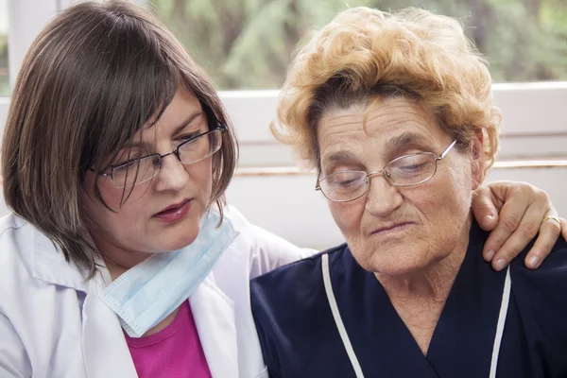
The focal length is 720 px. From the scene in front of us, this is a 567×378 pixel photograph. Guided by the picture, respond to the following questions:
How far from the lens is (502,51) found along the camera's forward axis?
2.59m

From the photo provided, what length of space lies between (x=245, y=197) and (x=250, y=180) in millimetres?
59

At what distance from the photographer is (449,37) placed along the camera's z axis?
1673 mm

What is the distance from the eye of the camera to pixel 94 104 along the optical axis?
1.42 meters

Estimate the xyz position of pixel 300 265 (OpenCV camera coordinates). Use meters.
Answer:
(0.04, 0.20, 1.85)

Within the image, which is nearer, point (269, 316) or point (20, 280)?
point (20, 280)

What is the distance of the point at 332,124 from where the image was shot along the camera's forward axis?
163 centimetres

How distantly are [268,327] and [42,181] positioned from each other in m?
0.64

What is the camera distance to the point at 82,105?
1.42 metres

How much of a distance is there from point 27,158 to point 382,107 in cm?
76

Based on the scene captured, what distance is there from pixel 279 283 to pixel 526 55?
1391 millimetres

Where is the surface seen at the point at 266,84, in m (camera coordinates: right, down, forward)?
(-0.06, -0.38, 2.62)

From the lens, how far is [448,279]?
1.70 metres

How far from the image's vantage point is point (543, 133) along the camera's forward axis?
2.48m

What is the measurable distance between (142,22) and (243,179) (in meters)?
0.90

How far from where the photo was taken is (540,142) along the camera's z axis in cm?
248

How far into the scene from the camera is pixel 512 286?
163 cm

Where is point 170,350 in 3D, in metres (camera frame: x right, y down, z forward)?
(-0.26, 0.37, 1.65)

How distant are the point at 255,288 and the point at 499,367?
619mm

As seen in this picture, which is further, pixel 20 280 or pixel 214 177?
pixel 214 177
